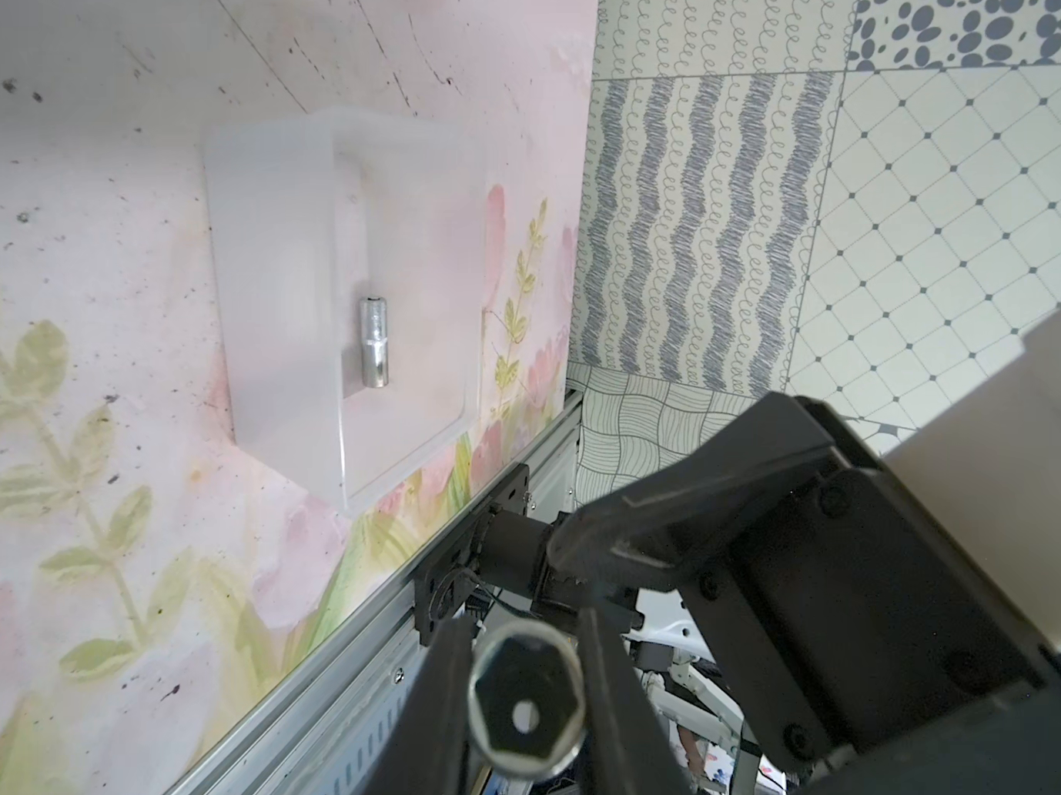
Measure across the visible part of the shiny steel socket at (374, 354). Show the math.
True size ~ 5.0 cm
Edges: (372, 296), (376, 387)
Apparent size = sqrt((376 - 372)**2 + (387 - 296)**2) = 91 px
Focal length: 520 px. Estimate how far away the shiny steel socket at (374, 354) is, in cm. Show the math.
Distance = focal length * true size / apparent size = 520 * 5.0 / 91 = 28.6 cm
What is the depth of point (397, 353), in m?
0.311
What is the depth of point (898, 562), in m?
0.123
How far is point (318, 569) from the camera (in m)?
0.303
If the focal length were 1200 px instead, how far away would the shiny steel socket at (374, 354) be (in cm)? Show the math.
Distance = focal length * true size / apparent size = 1200 * 5.0 / 91 = 65.9 cm
